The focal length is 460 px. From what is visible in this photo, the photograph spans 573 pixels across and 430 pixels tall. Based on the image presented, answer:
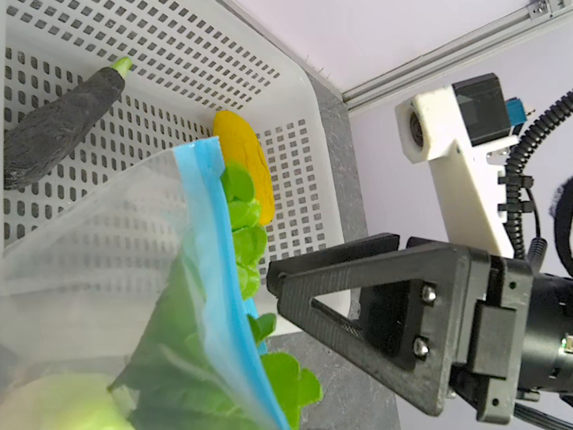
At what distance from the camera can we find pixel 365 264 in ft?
0.651

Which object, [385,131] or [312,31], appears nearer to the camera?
[312,31]

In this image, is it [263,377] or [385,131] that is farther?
[385,131]

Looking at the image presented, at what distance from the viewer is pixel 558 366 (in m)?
0.217

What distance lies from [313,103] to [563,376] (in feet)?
1.180

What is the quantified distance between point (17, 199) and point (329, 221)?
287mm

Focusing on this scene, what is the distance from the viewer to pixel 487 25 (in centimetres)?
81.0

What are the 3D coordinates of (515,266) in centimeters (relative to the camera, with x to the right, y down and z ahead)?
(9.4, 1.9, 19.2)

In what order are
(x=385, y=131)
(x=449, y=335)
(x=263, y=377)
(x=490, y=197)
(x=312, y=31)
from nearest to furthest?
(x=263, y=377) → (x=449, y=335) → (x=490, y=197) → (x=312, y=31) → (x=385, y=131)

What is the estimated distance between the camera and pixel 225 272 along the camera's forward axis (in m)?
0.102

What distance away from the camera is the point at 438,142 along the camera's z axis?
0.713 feet

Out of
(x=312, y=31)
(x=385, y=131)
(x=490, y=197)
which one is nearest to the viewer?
(x=490, y=197)

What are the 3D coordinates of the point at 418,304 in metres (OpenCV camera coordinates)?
(0.057, 0.036, 0.200)

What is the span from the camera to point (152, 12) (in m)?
0.384

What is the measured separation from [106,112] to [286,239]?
216 mm

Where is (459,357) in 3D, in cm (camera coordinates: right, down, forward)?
(7.2, 5.5, 19.6)

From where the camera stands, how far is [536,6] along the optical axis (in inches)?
29.94

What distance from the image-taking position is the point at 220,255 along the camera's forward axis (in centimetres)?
10.4

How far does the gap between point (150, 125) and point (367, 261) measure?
31.4 centimetres

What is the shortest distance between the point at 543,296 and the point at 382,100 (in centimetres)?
73.3

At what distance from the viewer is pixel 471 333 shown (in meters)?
0.196

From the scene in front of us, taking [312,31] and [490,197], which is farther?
[312,31]

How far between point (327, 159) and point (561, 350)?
1.054ft
